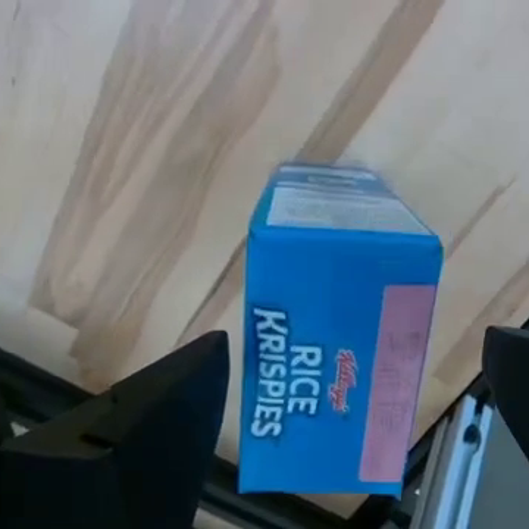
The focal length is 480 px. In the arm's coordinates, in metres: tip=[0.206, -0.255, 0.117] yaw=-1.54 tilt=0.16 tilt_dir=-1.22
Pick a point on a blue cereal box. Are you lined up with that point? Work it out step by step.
Blue cereal box: at (344, 250)
Going straight down, the gripper lands at: (355, 352)
Gap right in the image ≈ -0.004 m
Gap up in the image ≈ 0.025 m
Image right, in the arm's axes = (cos(yaw), sin(yaw)) = (cos(-1.54), sin(-1.54)) = (0.031, -1.000)
Image up, in the arm's axes = (-sin(yaw), cos(yaw)) = (1.000, 0.031)
Move = gap right · image right + gap up · image up = -0.004 · (0.031, -1.000) + 0.025 · (1.000, 0.031) = (0.025, 0.005) m
New position = tip + move = (0.206, -0.255) + (0.025, 0.005) = (0.231, -0.250) m
Distance to move = √(0.025² + 0.005²) = 0.025 m
Lined up (within 0.02 m)? 0.025 ≥ 0.02, so no
